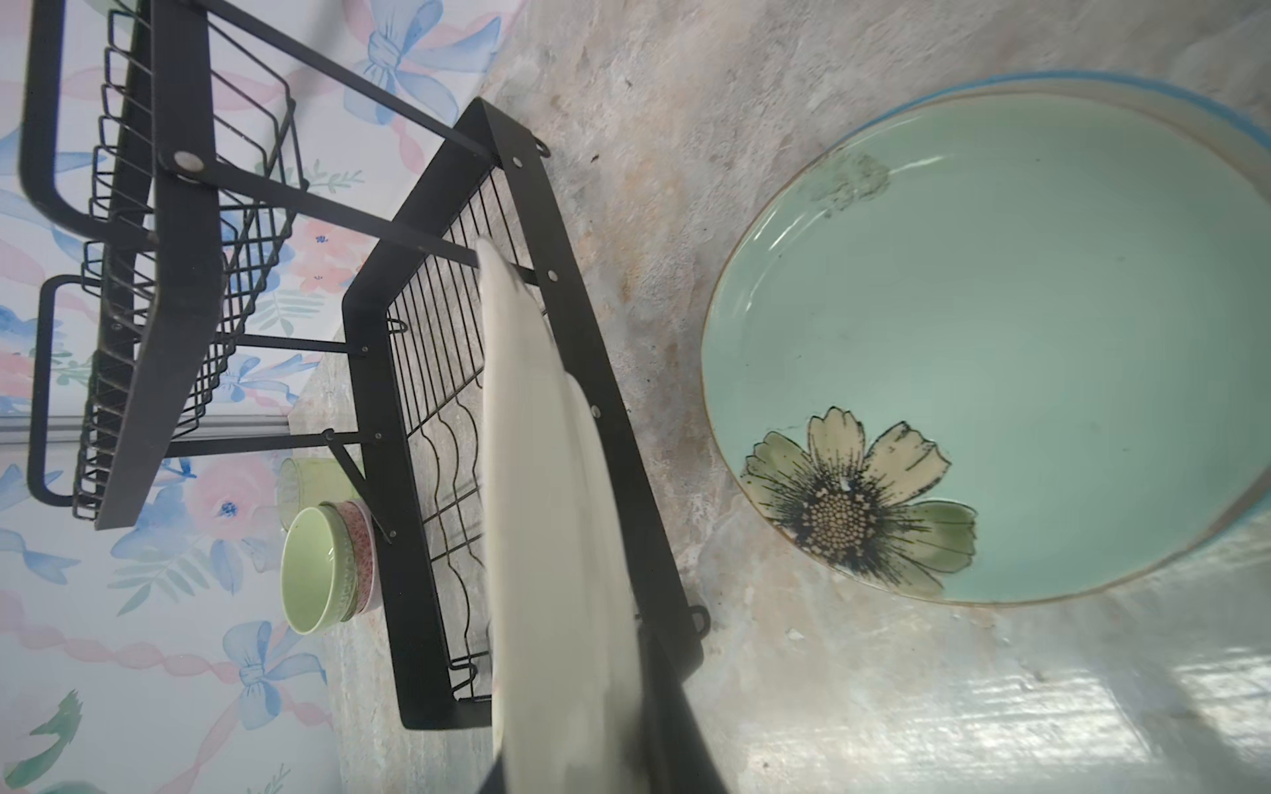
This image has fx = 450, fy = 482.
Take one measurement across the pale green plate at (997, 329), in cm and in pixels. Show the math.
True size ≈ 19.9 cm
Opposite edges: (986, 82), (986, 604)
Apparent size = 604 - 82 = 522 px
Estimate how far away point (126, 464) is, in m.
0.224
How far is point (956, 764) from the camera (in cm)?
20.4
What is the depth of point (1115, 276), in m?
0.168
